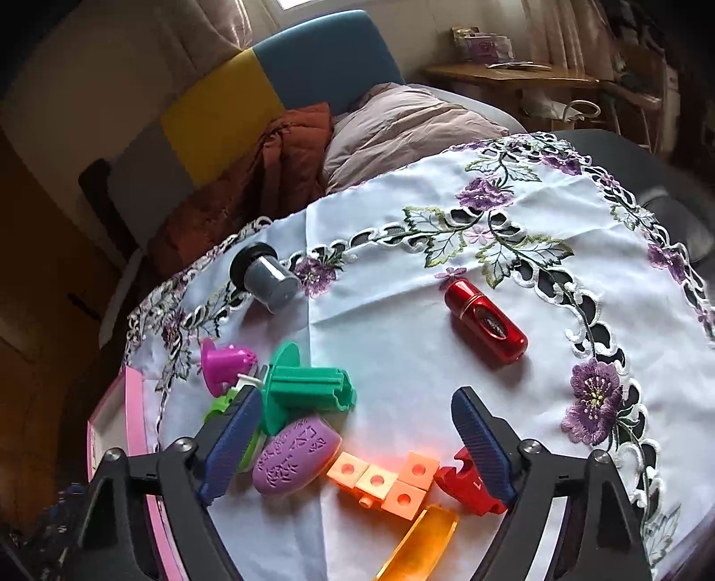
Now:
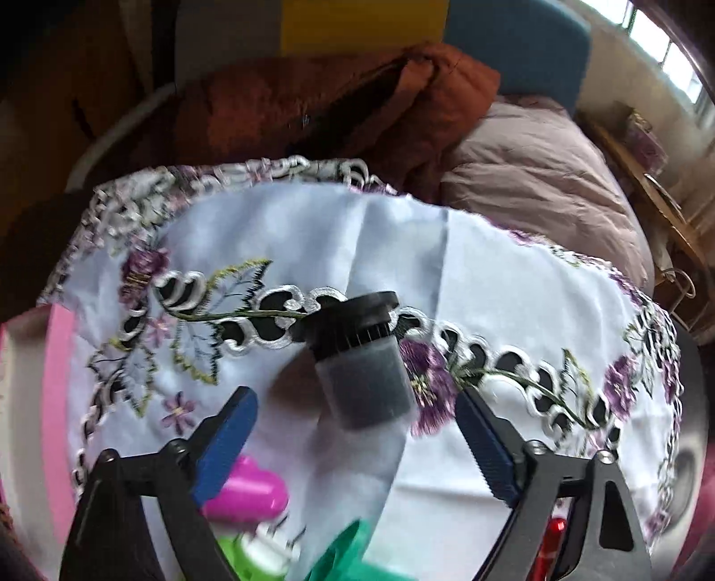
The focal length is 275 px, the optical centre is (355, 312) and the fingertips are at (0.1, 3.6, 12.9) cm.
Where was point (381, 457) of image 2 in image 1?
[299, 316]
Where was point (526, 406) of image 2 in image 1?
[380, 248]
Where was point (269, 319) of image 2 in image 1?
[236, 299]
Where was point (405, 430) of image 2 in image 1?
[307, 298]
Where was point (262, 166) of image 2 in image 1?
[214, 250]
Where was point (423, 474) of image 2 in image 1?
[325, 311]
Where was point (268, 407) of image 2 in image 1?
[243, 330]
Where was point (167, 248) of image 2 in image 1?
[182, 309]
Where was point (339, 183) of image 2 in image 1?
[255, 233]
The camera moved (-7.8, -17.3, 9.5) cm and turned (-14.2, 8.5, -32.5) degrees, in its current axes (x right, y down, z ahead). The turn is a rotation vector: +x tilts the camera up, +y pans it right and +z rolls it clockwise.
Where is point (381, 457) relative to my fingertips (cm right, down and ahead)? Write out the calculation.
Same point in image 1: (299, 316)
Lens distortion: noticeable, but triangulation still works here
Without the rotation = (299, 316) rotated by (14.2, -8.5, 32.5) degrees = (281, 203)
Parallax in y = 203 - 457 = -254 px
Pixels from centre = 203 - 312 = -109 px
Depth = (focal length * move down - pixels from centre * move ahead) / parallax = (275 * (-17.3) - (-109) * 9.5) / (-254) = (-4757.5 - (-1035.5)) / (-254) = -3722 / (-254) = 14.7 cm
Right of the camera ~ 1.5 cm
Down from the camera ~ 8.7 cm
Offset = (right, down, depth) - fingertips = (1.5, 8.7, 14.7) - (0.1, 3.6, 12.9) = (1.4, 5.1, 1.8) cm
Would the fingertips close on that exact spot? no
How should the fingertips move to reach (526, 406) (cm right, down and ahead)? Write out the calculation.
Same point in image 1: (380, 248)
Lens distortion: too large to triangulate
Depth by eye ~ 15.2 cm
Right of the camera ~ 11.6 cm
Down from the camera ~ 6.4 cm
Offset = (right, down, depth) - fingertips = (11.6, 6.4, 15.2) - (0.1, 3.6, 12.9) = (11.5, 2.8, 2.3) cm
Would the fingertips close on that exact spot? no
